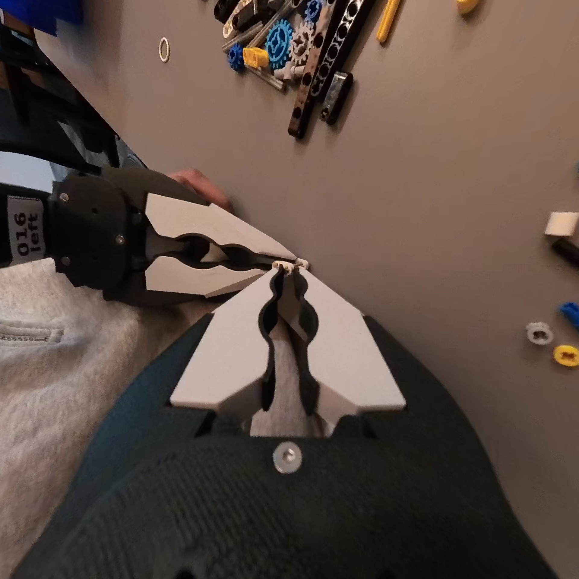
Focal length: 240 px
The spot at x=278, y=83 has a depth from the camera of 149 millimetres.
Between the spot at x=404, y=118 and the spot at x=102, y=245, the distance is 189 millimetres.
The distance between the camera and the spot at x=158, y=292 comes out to 167 millimetres.
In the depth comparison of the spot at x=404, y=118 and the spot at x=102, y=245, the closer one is the spot at x=404, y=118.
